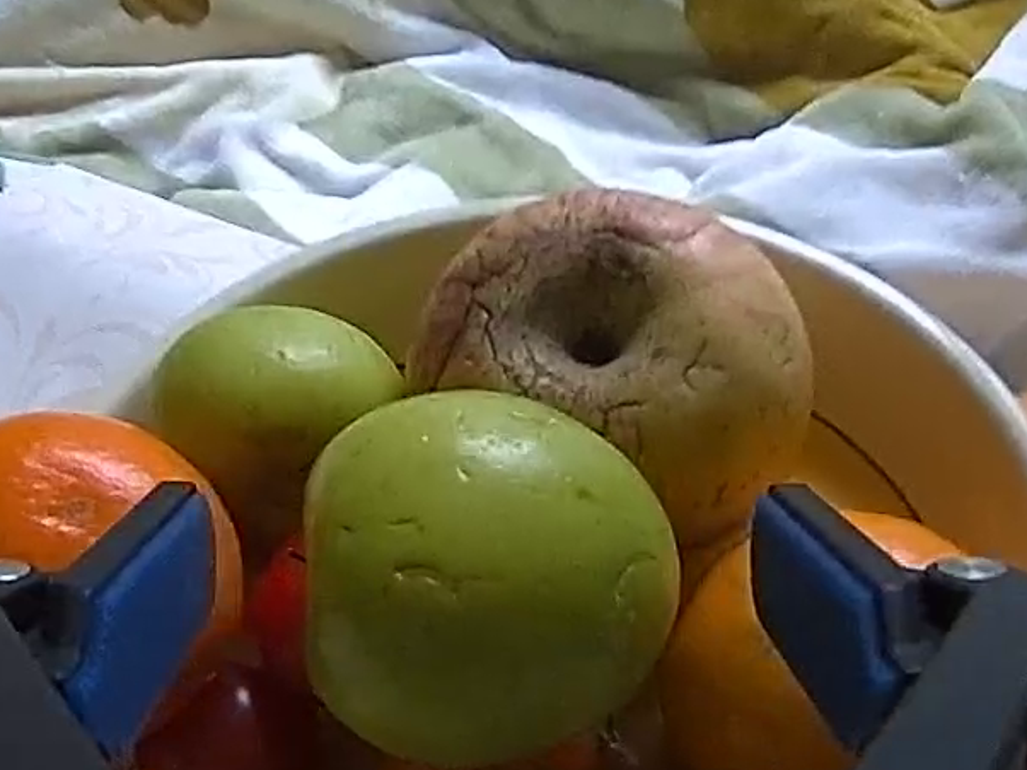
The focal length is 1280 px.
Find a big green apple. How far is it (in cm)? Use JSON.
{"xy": [492, 576], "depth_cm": 15.7}
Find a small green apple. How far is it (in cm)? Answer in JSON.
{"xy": [270, 379], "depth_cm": 22.3}
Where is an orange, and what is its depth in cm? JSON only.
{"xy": [57, 507], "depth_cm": 18.0}
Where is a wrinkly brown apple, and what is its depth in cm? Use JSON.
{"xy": [620, 337], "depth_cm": 21.2}
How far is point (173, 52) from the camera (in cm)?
69.6
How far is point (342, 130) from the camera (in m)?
0.643
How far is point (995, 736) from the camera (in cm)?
7.0
